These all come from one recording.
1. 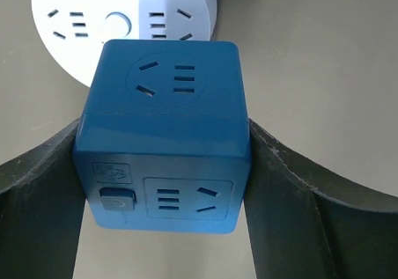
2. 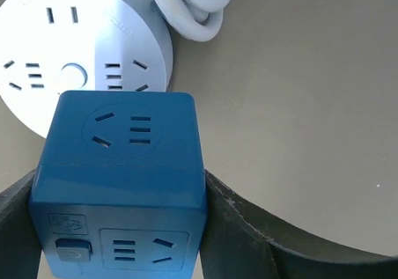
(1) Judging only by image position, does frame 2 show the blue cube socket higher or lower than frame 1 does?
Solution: Lower
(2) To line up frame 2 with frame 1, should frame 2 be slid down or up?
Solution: Up
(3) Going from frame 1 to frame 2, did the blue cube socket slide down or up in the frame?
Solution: Down
